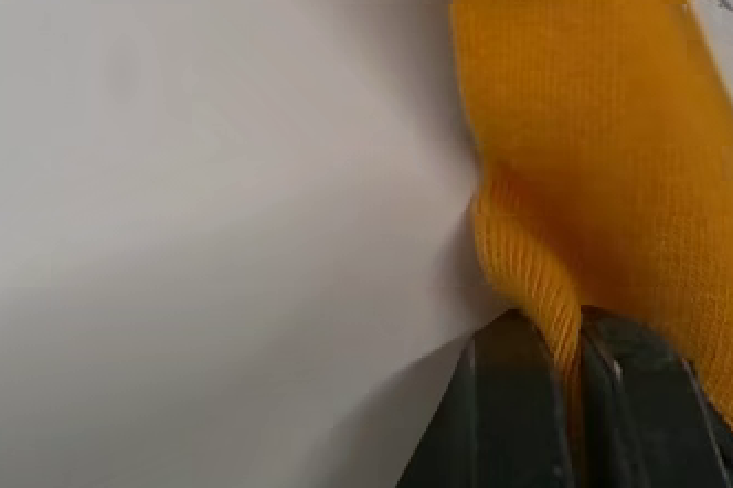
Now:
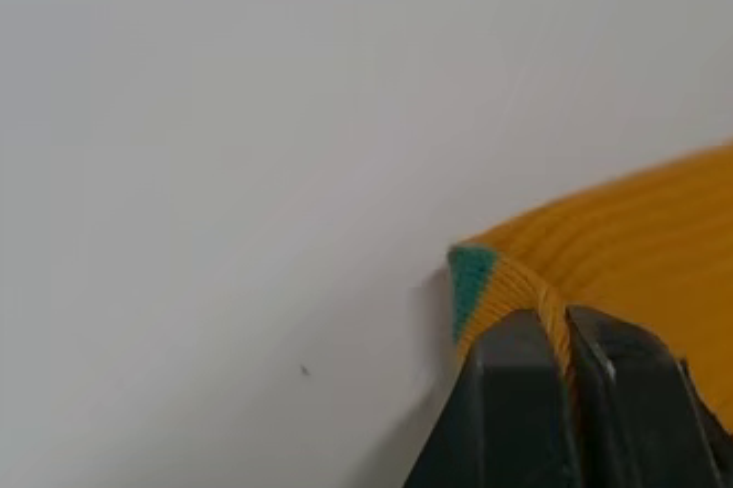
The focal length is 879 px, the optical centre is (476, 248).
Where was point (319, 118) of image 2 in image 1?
out of view
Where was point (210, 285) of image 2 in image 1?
out of view
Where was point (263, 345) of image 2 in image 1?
out of view
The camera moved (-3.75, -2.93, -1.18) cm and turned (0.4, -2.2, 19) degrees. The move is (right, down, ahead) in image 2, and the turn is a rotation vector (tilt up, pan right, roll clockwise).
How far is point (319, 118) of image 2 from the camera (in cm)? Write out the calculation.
Match in image 1: out of view, so can't triangulate
Estimated depth ≈ 14.3 cm
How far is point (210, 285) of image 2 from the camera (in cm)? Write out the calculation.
Match in image 1: out of view, so can't triangulate
Estimated depth ≈ 12.0 cm
